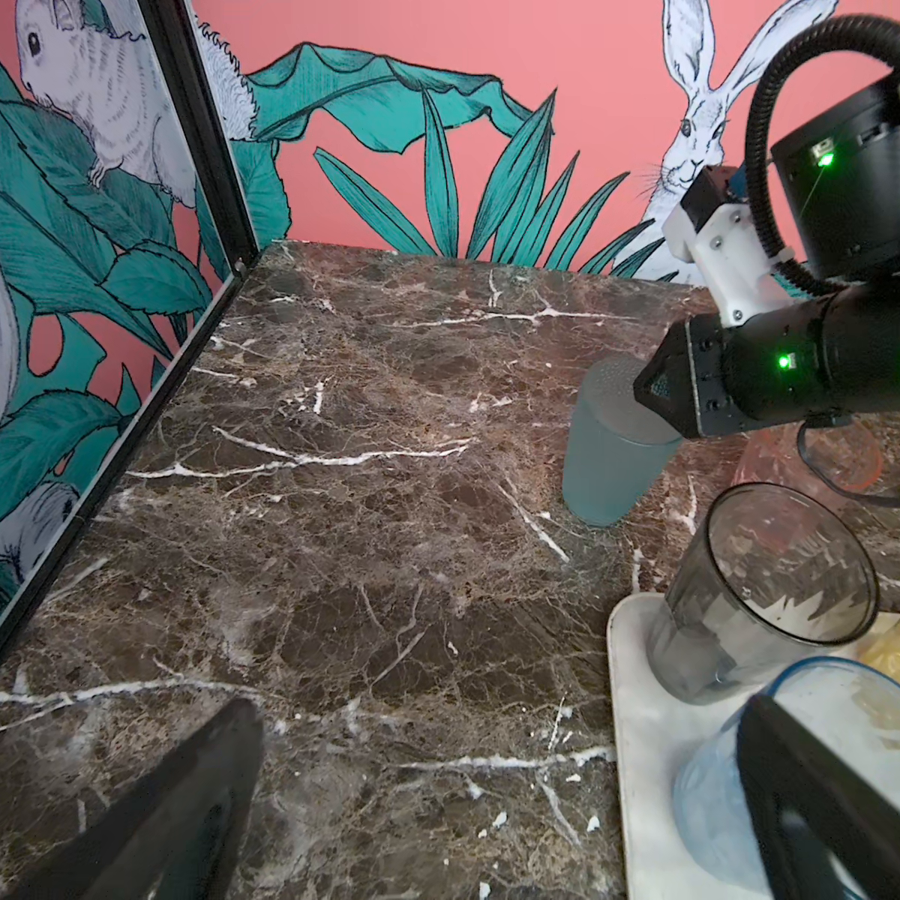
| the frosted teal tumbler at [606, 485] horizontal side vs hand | right |
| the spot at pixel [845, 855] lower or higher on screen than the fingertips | lower |
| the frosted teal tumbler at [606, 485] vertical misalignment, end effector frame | down by 4.4in |
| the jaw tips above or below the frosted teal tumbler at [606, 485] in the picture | below |
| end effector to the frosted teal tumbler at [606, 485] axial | 10.2in |
